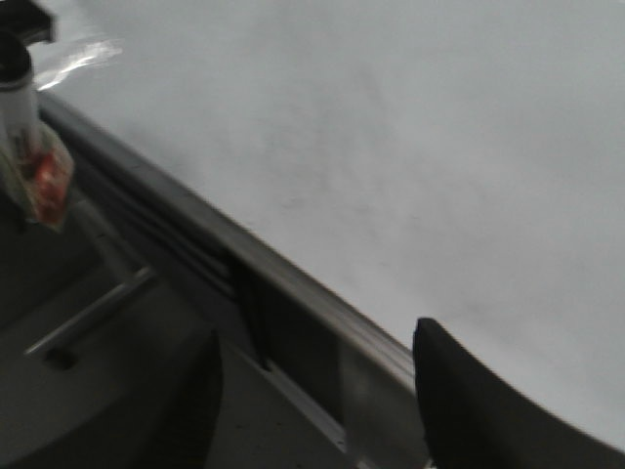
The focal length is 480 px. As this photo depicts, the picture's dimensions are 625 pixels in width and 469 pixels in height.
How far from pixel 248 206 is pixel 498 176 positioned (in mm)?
170

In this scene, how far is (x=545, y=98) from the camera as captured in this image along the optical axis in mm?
234

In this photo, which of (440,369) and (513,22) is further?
(513,22)

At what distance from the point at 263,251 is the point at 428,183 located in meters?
0.125

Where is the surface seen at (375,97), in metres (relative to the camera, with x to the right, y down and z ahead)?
(0.035, -0.075, 0.284)

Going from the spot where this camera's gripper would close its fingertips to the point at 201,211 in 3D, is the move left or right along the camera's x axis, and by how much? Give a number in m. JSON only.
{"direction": "left", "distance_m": 0.088}

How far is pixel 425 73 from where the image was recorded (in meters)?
0.267

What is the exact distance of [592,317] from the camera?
0.224 meters

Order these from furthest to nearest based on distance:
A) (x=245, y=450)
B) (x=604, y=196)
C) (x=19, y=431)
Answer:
(x=19, y=431)
(x=245, y=450)
(x=604, y=196)

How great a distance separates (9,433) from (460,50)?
1.329m

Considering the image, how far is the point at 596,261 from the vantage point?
22.3cm

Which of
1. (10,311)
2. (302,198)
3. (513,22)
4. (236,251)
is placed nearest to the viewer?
(513,22)

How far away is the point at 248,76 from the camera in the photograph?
336 millimetres

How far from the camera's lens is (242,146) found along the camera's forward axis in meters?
0.341

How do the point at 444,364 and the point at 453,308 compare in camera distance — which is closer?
the point at 444,364

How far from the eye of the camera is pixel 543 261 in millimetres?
235

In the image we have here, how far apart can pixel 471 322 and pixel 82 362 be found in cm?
122.5

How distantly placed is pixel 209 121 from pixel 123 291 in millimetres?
1052

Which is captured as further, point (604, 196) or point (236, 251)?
point (236, 251)

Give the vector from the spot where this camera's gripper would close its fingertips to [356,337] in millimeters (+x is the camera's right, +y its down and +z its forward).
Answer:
(24, 37, 172)

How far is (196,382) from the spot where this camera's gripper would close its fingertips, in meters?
0.035

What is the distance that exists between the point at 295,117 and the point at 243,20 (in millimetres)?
85

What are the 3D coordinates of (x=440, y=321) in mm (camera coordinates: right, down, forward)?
(68, 54, 263)

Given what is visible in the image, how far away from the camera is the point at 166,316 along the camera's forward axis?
128.2 centimetres

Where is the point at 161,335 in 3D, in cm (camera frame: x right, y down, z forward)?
(-40.3, 29.0, 125.1)

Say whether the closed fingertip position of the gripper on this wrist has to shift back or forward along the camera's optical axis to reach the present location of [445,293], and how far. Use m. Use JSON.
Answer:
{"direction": "forward", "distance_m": 0.144}

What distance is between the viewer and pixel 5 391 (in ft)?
3.938
